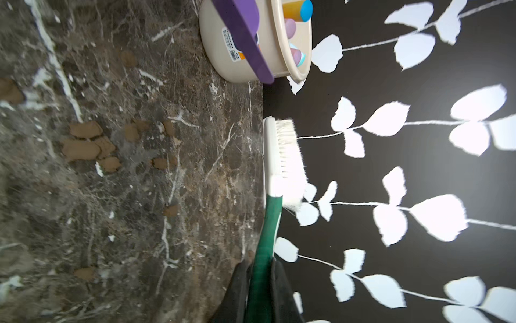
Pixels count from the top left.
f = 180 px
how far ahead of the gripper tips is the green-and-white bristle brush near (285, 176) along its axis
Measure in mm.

42mm.

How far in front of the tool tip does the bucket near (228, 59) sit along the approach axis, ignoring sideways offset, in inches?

13.2in.

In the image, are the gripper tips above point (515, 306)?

Yes.

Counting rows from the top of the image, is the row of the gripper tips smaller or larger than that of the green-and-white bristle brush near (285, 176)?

Larger.

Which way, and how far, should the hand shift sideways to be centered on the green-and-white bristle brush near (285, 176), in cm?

Right: 1.9cm.

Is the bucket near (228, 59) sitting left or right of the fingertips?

Left.

